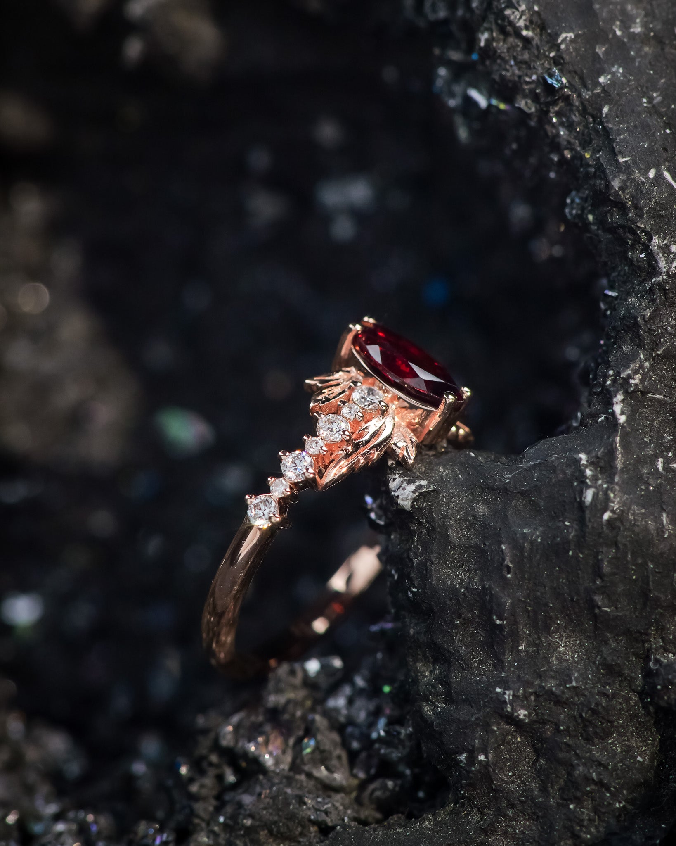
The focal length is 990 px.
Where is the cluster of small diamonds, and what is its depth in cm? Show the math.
Position in the image: (313, 447)
Endpoints: (250, 520), (372, 388)
Apparent size = √((372 − 250)² + (520 − 388)²) = 180 px
True size ≈ 1.1 cm
Distance from the camera = focal length × true size ÷ apparent size = 990 × 1.1 ÷ 180 = 6.0 cm
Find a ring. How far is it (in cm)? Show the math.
Position in the image: (341, 444)
Endpoints: (222, 670), (415, 345)
Apparent size = √((415 − 222)² + (670 − 345)²) = 378 px
True size ≈ 2.4 cm
Distance from the camera = focal length × true size ÷ apparent size = 990 × 2.4 ÷ 378 = 6.3 cm
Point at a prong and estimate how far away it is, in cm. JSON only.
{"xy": [440, 419], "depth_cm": 6.1}
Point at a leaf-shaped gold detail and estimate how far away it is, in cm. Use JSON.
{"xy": [361, 451], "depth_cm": 6.1}
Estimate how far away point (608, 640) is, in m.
0.06
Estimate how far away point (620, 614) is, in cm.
5.6
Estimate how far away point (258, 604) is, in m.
0.09
